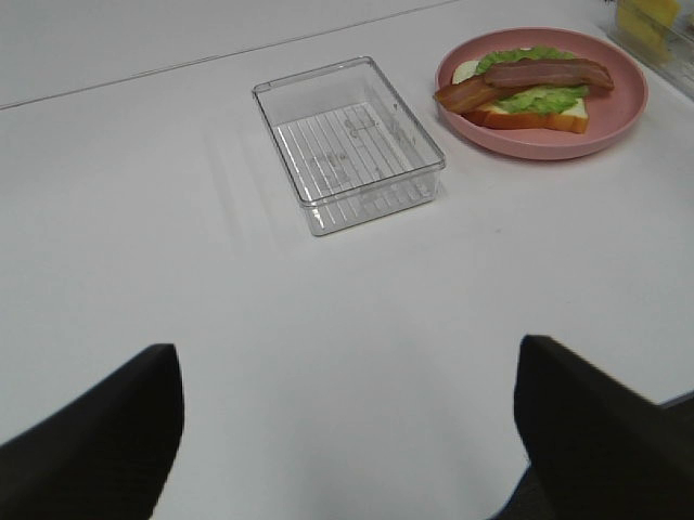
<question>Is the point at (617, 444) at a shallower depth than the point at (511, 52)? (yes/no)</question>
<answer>yes</answer>
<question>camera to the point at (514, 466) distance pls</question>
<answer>~33.5 centimeters</answer>
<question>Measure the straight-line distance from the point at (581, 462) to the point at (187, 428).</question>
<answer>~32.4 centimeters</answer>
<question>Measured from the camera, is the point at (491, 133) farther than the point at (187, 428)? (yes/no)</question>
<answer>yes</answer>
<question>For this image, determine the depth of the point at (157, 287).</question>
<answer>~44.9 centimeters</answer>
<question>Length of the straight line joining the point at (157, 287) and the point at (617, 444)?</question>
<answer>~41.8 centimeters</answer>
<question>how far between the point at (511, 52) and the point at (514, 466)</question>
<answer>~44.4 centimeters</answer>
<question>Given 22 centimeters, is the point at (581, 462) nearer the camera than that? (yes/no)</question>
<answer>yes</answer>
